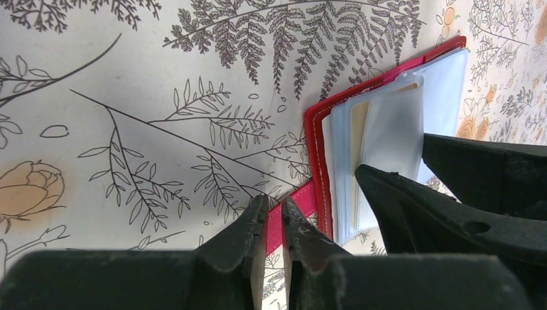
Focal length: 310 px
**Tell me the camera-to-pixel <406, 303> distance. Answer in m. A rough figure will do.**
Approximately 0.03 metres

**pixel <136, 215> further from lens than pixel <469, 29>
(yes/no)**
No

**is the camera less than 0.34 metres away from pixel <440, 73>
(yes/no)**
Yes

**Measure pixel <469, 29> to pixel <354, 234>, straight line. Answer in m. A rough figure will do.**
Approximately 0.17 metres

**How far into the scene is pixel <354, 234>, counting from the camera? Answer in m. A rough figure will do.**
Approximately 0.20 metres

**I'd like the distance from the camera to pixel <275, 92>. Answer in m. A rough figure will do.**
Approximately 0.14 metres

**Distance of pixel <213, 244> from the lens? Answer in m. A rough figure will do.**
Approximately 0.09 metres

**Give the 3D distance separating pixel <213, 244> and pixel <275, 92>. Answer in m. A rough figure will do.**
Approximately 0.08 metres

